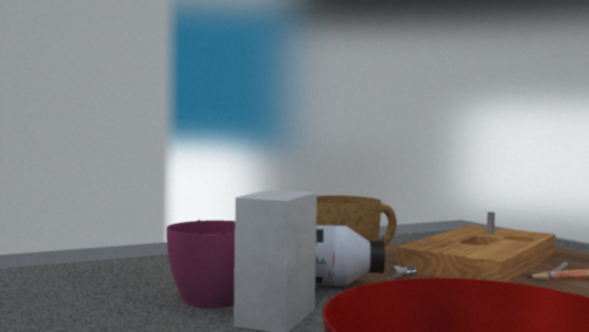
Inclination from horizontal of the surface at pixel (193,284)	72°
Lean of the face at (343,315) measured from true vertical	11°
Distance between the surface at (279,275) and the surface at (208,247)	7.2 cm
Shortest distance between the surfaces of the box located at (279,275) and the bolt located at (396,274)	13.1 cm
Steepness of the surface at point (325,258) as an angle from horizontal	85°
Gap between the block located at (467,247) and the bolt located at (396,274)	1.1 cm
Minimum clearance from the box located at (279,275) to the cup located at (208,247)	0.8 cm
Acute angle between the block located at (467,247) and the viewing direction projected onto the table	36°
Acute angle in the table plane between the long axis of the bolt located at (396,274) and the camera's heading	61°
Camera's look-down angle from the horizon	3°
